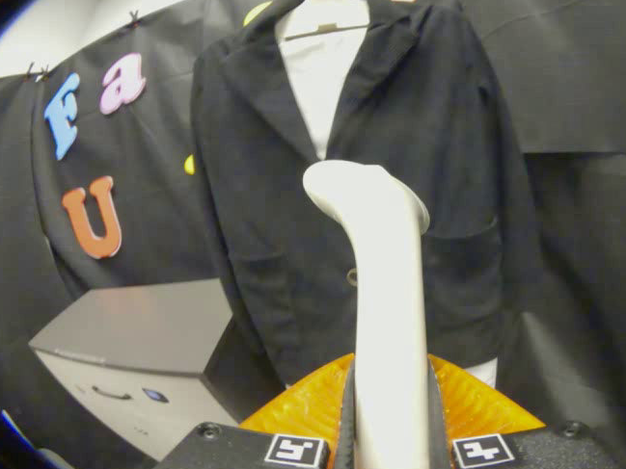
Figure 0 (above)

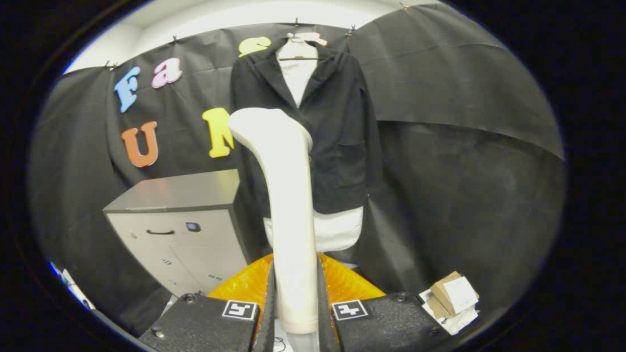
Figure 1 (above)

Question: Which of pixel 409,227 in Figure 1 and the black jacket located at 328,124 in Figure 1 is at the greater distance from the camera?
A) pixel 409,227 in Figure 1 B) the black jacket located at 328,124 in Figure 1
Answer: A

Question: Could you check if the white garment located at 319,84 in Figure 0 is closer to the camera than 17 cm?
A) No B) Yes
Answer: A

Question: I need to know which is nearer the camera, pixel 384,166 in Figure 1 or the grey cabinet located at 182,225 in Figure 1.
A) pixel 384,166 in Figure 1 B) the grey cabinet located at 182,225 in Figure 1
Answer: B

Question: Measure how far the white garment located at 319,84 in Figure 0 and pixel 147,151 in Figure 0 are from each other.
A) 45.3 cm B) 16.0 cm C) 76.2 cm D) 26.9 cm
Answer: C

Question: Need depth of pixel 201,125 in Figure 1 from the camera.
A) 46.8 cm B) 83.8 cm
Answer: B

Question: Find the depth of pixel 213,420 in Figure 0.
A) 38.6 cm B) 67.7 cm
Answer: A

